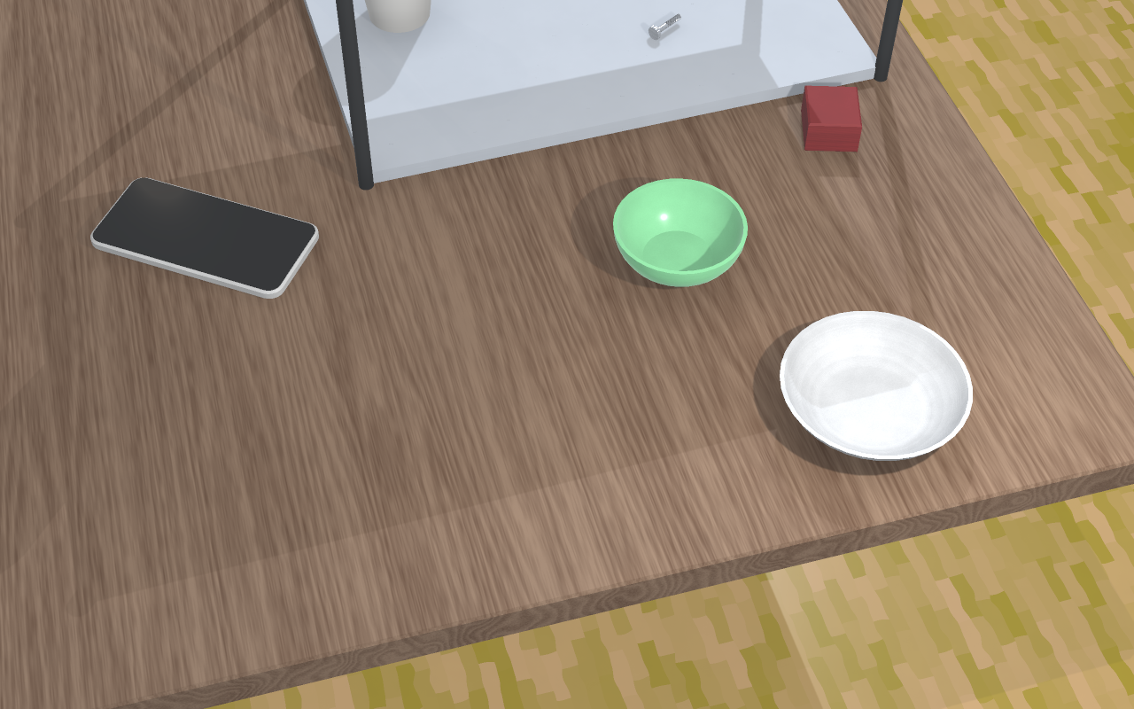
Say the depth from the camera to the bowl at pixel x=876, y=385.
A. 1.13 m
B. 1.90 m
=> A
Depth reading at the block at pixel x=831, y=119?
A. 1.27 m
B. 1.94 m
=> A
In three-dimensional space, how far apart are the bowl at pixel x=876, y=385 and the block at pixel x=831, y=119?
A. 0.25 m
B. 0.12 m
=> A
